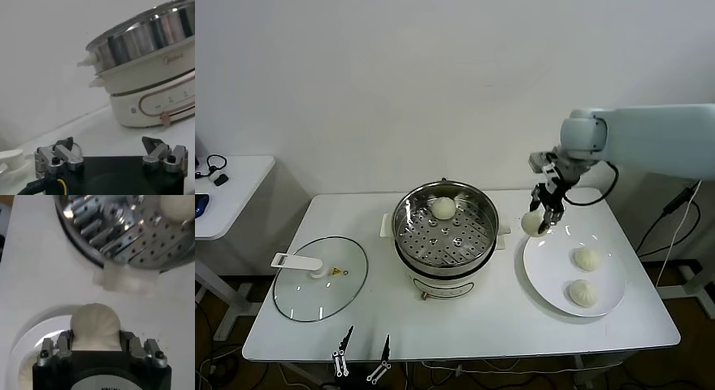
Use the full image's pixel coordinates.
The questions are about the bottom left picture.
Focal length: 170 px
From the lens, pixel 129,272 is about 0.262 m away.
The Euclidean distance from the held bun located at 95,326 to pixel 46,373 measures 0.100 m.
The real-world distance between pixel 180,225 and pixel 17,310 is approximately 0.413 m.
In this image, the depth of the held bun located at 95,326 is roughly 0.226 m.
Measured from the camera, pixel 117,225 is 0.319 m away.
